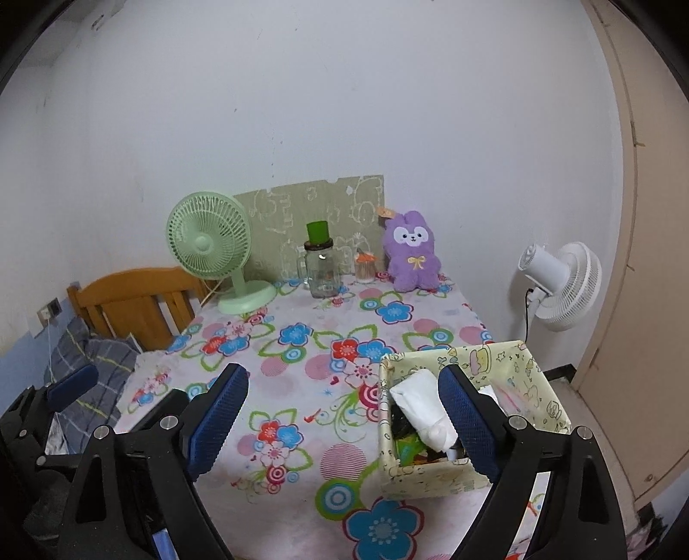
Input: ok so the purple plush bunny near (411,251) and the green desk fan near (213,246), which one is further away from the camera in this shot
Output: the purple plush bunny
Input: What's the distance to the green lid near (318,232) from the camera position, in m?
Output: 0.612 meters
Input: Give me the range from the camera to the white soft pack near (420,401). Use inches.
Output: 9.7 inches
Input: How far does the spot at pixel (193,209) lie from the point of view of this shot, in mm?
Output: 487 millimeters
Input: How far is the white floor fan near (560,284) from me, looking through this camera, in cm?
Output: 57.6 centimeters
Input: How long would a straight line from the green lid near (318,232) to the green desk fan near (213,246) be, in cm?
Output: 24.4 centimeters
